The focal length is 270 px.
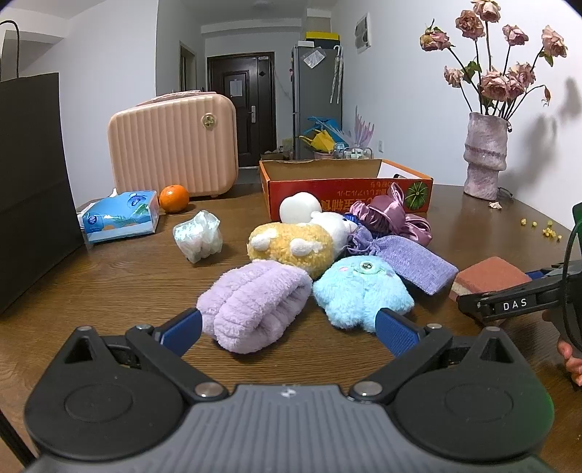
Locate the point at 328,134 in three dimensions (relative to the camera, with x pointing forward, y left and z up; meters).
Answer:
(2.585, -0.388, 1.101)

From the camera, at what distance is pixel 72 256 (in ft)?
1.173

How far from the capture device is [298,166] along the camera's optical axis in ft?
2.110

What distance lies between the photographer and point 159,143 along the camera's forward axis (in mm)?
514

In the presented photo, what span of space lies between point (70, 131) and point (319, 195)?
3.291 m

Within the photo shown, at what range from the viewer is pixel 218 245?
0.344 m

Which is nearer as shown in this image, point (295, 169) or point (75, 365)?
point (75, 365)

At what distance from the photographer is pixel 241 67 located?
3952mm

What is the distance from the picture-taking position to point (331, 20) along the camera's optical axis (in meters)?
2.718

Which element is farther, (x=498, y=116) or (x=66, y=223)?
(x=498, y=116)

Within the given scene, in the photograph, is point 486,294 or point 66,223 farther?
point 66,223

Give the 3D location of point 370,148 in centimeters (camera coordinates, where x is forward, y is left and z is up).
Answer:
(202.1, -64.5, 76.3)

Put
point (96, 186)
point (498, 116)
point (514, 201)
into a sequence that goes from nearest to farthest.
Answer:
point (498, 116) < point (514, 201) < point (96, 186)

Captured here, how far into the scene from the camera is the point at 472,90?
0.793 metres

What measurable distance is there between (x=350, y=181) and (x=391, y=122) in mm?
1514

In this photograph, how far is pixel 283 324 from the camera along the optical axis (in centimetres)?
22.4

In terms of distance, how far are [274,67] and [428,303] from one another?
4870mm

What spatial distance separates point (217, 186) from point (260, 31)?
464.5cm

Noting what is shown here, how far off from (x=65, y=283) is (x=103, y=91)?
9.607 ft

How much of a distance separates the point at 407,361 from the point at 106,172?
324.7 centimetres

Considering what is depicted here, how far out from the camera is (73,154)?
227.0cm

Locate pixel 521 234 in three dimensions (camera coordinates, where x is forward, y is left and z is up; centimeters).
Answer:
(41.0, -48.0, 2.0)

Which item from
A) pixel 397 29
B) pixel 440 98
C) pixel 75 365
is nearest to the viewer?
pixel 75 365
